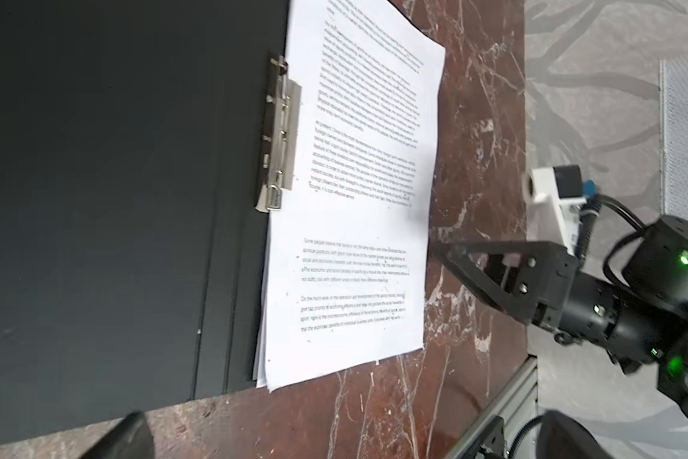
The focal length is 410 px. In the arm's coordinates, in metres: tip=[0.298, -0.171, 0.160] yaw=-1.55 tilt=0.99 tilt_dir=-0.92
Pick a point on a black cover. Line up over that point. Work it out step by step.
Black cover: pixel (27, 5)
Where the gripper would land: (89, 333)
Gap right in the picture ≈ -0.027 m
Gap up in the picture ≈ 0.133 m
Picture right, in the arm's axes = (cos(yaw), sin(yaw)) = (cos(-1.55), sin(-1.55)) = (0.021, -1.000)
Picture up, in the arm's axes = (-sin(yaw), cos(yaw)) = (1.000, 0.021)
Move = gap right · picture right + gap up · picture up = -0.027 · (0.021, -1.000) + 0.133 · (1.000, 0.021) = (0.132, 0.030) m
New position = tip + move = (0.298, -0.171) + (0.132, 0.030) = (0.430, -0.141) m
Length of the move = √(0.132² + 0.030²) = 0.135 m
Lined up before the move (within 0.02 m)? 0.135 ≥ 0.02, so no
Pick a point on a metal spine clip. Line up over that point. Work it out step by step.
Metal spine clip: pixel (283, 93)
Where the gripper would land: (89, 333)
Gap right in the picture ≈ 0.114 m
Gap up in the picture ≈ 0.131 m
Picture right, in the arm's axes = (cos(yaw), sin(yaw)) = (cos(-1.55), sin(-1.55)) = (0.021, -1.000)
Picture up, in the arm's axes = (-sin(yaw), cos(yaw)) = (1.000, 0.021)
Move = gap right · picture right + gap up · picture up = 0.114 · (0.021, -1.000) + 0.131 · (1.000, 0.021) = (0.133, -0.111) m
New position = tip + move = (0.298, -0.171) + (0.133, -0.111) = (0.431, -0.282) m
Length of the move = √(0.133² + (-0.111)²) = 0.173 m
Lined up before the move (within 0.02 m)? 0.173 ≥ 0.02, so no
